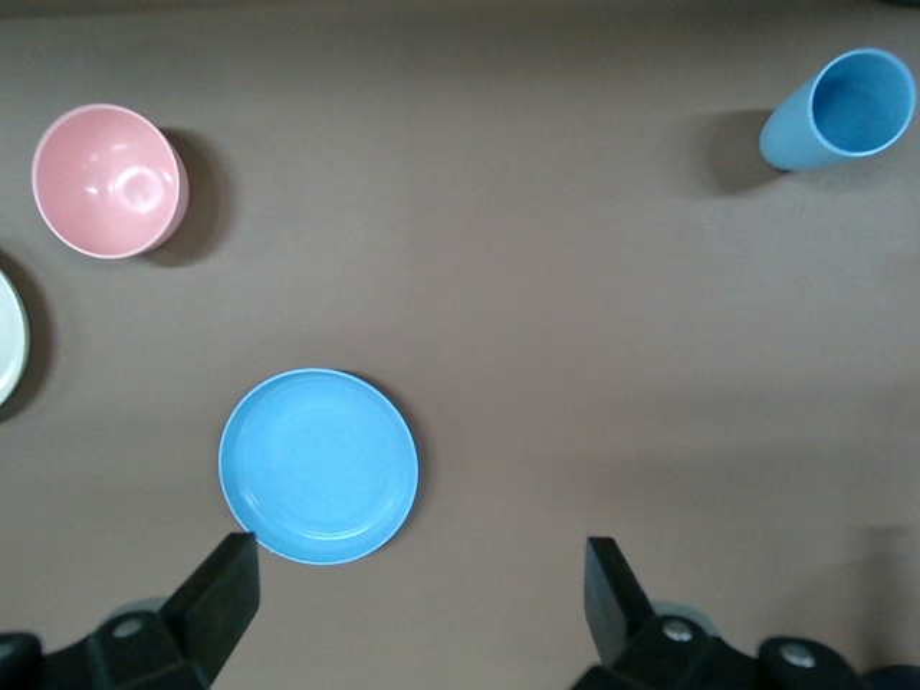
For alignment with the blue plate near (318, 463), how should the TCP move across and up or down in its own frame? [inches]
5.2 inches left, 4.1 inches down
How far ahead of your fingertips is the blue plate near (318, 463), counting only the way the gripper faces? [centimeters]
39.1 centimeters
